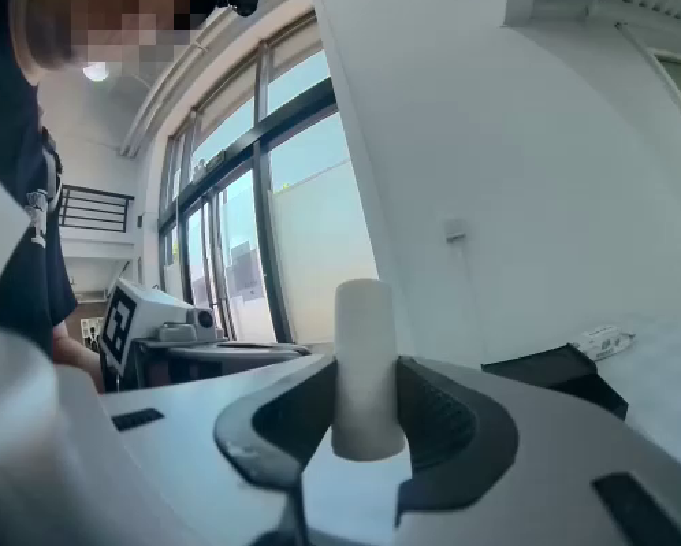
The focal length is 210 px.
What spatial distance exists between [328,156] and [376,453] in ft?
5.289

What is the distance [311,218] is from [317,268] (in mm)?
371

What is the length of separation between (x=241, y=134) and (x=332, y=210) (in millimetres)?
1492

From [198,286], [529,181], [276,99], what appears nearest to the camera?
[529,181]

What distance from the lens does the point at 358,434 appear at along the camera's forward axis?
97mm

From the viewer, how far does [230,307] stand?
75.46 inches

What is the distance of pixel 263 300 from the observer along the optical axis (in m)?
1.698

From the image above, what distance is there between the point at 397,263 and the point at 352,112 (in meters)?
0.854

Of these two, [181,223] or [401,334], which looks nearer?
[401,334]

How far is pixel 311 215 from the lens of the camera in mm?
1473

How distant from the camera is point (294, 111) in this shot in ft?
4.552

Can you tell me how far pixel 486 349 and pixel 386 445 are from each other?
2.910 ft

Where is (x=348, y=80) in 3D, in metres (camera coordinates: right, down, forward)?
(0.007, -1.158, 0.959)

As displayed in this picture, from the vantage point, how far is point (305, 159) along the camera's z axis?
149.8 cm

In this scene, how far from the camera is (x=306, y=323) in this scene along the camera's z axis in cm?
153.8

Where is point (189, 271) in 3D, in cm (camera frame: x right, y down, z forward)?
(-184.9, 0.2, 229.5)

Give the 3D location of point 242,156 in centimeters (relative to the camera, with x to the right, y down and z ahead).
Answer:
(-96.2, -108.7, 174.9)

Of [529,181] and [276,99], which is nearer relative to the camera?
[529,181]

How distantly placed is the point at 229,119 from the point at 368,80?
2015 mm

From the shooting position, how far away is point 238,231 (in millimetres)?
1839

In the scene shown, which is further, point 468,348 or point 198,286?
point 198,286

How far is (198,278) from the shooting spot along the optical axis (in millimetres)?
2162

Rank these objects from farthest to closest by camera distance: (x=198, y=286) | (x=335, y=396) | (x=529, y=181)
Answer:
1. (x=198, y=286)
2. (x=529, y=181)
3. (x=335, y=396)
